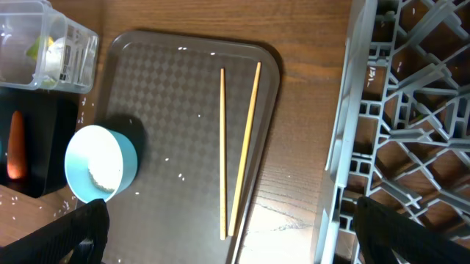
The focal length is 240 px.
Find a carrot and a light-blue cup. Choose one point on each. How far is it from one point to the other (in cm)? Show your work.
Carrot: pixel (17, 165), depth ≈ 45.8 cm
Light-blue cup: pixel (95, 139), depth ≈ 39.4 cm
Gap across the image ≈ 19.8 cm
Depth gap = 45.8 - 39.4 = 6.4 cm
Total distance = sqrt(gap across the image^2 + depth gap^2) = sqrt(19.8^2 + 6.4^2) = 20.8 cm
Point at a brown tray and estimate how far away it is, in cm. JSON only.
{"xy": [160, 88], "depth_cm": 37.8}
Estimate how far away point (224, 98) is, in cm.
34.0
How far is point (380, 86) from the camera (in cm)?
27.2
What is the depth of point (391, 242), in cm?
7.4
